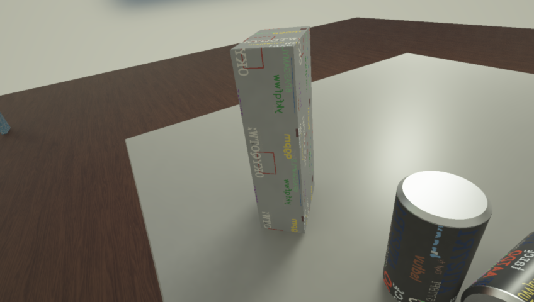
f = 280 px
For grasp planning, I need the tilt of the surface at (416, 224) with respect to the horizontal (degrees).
around 90°

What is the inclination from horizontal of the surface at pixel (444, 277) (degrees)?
around 90°

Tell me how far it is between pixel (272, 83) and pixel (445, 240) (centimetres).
around 18.9 centimetres

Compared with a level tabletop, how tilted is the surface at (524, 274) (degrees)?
around 23°

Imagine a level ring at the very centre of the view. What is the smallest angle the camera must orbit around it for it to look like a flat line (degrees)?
around 31°

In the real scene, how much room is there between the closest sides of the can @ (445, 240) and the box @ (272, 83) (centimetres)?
around 9.8 centimetres

